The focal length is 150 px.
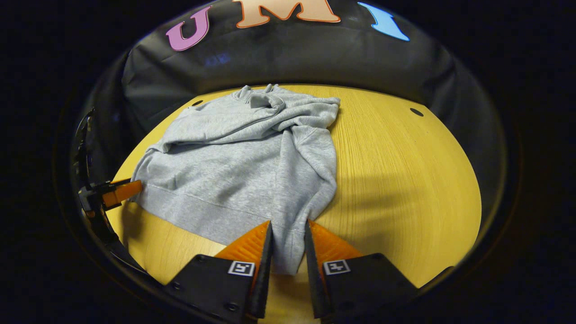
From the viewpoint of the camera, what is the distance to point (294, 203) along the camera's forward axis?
15.2 cm

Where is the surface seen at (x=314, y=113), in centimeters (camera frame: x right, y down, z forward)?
(4.6, -10.7, 24.5)

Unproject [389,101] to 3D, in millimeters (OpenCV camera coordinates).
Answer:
(354, -258, 371)

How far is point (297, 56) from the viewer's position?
37.7 cm

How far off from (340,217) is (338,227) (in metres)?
0.014

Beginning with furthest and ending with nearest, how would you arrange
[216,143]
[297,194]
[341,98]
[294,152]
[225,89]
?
1. [225,89]
2. [341,98]
3. [216,143]
4. [294,152]
5. [297,194]

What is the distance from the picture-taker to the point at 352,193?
0.170 metres

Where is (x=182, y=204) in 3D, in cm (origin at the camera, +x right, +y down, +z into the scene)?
(-15.4, 6.5, 16.2)

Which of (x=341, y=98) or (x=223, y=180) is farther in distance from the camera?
(x=341, y=98)

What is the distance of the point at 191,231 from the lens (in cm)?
14.1

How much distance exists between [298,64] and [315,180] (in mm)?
497

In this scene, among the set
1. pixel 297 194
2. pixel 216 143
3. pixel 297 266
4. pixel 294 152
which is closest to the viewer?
pixel 297 266

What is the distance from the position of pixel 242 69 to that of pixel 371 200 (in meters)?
0.642

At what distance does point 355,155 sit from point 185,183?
0.922 feet

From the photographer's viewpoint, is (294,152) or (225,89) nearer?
(294,152)

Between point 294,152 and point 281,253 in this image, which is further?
point 294,152

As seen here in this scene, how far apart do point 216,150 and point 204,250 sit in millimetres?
194

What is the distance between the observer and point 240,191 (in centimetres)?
18.4

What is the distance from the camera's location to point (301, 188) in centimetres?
16.7

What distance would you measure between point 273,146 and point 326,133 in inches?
3.55

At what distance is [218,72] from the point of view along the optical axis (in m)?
0.441

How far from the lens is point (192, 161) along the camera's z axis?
0.224 m

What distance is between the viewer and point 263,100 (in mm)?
237
